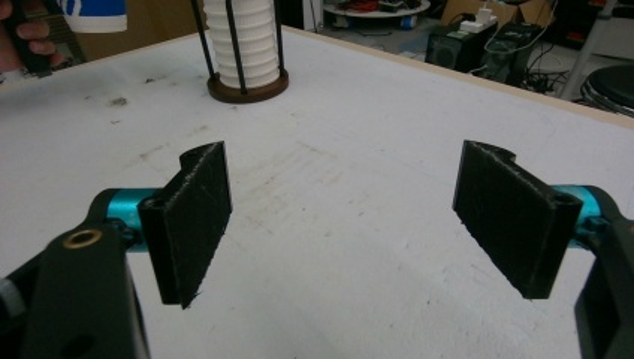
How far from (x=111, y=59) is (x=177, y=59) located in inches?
4.44

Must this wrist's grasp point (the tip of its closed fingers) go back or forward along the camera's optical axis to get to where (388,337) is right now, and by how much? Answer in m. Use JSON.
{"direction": "forward", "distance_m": 0.065}

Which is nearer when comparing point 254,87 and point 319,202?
point 319,202

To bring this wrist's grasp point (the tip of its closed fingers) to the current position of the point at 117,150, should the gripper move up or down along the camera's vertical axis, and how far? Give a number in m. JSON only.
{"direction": "up", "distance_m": 0.038}

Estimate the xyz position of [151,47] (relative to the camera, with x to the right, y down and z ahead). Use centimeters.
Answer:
(-29.4, -23.7, 57.5)

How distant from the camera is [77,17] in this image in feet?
1.127

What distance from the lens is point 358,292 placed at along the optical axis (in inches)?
7.83

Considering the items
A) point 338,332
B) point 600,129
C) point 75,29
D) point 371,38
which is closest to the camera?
point 338,332

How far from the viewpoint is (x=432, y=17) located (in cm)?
294.7

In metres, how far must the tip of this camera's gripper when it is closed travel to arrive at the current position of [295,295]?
0.109

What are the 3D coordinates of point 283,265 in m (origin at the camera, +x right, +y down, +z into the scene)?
(-0.022, 0.057, 0.215)

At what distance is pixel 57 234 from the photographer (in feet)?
0.796

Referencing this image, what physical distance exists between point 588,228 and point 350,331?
0.136 m

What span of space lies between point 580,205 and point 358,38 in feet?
9.054

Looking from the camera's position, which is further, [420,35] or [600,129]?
[420,35]

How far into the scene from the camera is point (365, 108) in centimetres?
37.5

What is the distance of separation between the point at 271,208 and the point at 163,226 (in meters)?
0.186

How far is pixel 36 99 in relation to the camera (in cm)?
42.2

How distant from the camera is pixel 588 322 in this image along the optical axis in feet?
0.220

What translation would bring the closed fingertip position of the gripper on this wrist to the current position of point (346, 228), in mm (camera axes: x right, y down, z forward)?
(13, 27, 126)

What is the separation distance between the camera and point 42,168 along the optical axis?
0.308 meters

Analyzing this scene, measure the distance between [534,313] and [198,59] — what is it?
0.535 metres

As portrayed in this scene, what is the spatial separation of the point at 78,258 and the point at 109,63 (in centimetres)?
57.2

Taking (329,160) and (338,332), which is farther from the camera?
(329,160)

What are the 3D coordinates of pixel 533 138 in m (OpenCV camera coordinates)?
(0.213, -0.041, 0.317)

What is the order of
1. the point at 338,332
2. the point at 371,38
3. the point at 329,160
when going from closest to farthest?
the point at 338,332, the point at 329,160, the point at 371,38

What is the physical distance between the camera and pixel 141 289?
20.5 centimetres
